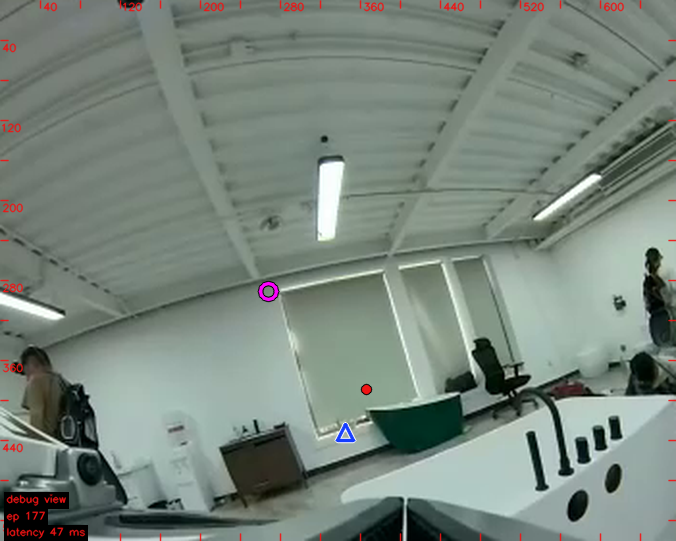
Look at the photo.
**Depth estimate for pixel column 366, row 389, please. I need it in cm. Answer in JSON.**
{"answer_cm": 387}

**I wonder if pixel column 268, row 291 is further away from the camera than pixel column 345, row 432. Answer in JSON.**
{"answer": true}

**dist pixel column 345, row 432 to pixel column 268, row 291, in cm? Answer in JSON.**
{"answer_cm": 225}

